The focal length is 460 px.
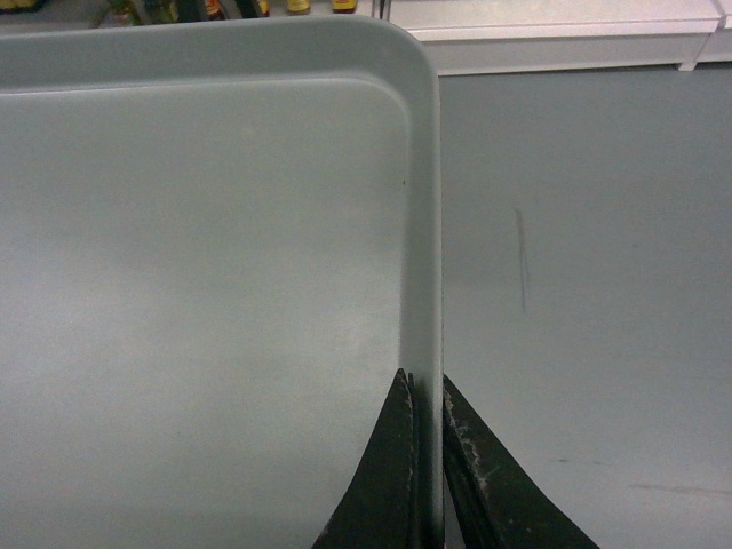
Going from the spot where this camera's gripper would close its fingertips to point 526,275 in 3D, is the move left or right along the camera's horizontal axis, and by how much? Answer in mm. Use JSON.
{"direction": "right", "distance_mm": 336}

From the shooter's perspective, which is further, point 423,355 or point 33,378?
point 33,378

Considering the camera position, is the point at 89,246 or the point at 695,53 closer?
the point at 89,246

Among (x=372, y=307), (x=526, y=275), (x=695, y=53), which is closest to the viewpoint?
(x=372, y=307)

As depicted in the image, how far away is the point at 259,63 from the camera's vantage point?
0.476 feet

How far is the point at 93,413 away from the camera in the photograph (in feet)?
0.352

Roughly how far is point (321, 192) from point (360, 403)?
0.061 m

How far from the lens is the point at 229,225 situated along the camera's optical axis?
12.9 cm

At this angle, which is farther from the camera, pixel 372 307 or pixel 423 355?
pixel 372 307

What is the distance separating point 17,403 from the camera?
4.32 inches

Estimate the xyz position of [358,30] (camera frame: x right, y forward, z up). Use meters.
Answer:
(-0.005, 0.132, 0.073)

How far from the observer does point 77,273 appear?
12.5 cm

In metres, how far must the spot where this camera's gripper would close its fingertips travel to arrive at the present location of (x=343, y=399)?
0.016

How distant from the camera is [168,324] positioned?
0.116 m

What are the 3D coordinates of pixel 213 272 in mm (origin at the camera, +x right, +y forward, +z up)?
(-43, 122, 3)

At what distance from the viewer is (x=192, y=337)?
11.4 centimetres

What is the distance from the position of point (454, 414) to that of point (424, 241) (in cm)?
4.3

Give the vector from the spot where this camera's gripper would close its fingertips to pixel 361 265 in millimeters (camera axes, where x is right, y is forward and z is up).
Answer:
(-13, 17, 27)

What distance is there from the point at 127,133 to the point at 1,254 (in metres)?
0.051

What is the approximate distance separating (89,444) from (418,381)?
7.7cm

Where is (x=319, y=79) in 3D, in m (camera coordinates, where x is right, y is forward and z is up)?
(-0.018, 0.146, 0.065)

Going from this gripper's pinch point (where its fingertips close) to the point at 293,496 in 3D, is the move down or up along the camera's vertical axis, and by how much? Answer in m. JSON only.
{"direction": "down", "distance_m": 0.022}

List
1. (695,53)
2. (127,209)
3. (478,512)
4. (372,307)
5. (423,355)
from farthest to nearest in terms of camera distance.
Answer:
(695,53) → (127,209) → (372,307) → (423,355) → (478,512)

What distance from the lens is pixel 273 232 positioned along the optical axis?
0.126 m

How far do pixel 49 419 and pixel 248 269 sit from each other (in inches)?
2.28

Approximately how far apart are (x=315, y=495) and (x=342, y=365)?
1.10 inches

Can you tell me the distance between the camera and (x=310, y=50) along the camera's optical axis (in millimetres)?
140
